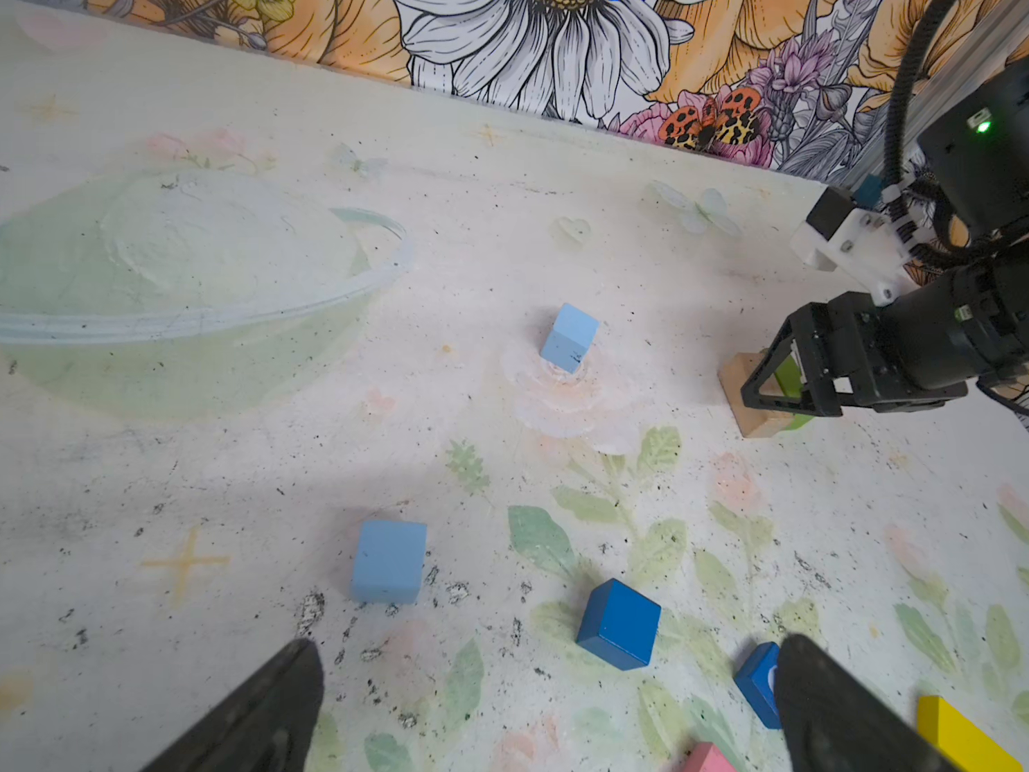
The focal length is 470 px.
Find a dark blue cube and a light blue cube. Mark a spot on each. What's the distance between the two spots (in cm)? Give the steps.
Dark blue cube: pixel (621, 619), depth ≈ 23.9 cm
Light blue cube: pixel (565, 348), depth ≈ 33.6 cm
Offset in the image plane ≈ 14.2 cm
Depth offset = 33.6 - 23.9 = 9.7 cm
Straight-line distance = sqrt(offset in the image plane^2 + depth offset^2) = sqrt(14.2^2 + 9.7^2) = 17.2 cm
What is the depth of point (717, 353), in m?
0.42
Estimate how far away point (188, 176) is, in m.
0.33
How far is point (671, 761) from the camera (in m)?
0.24
